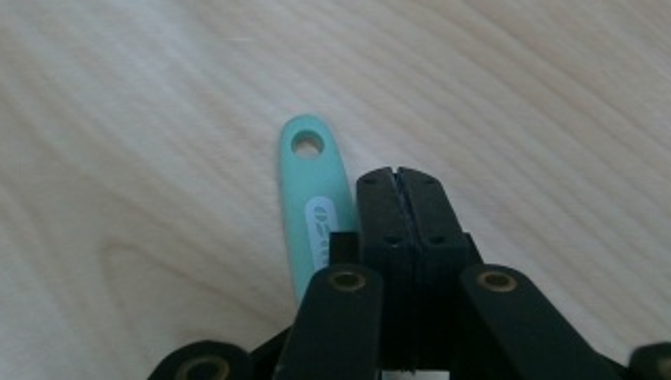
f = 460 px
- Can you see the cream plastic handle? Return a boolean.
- False
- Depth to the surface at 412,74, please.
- 12.7 centimetres
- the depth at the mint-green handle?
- 10.5 centimetres
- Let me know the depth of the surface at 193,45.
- 12.5 centimetres
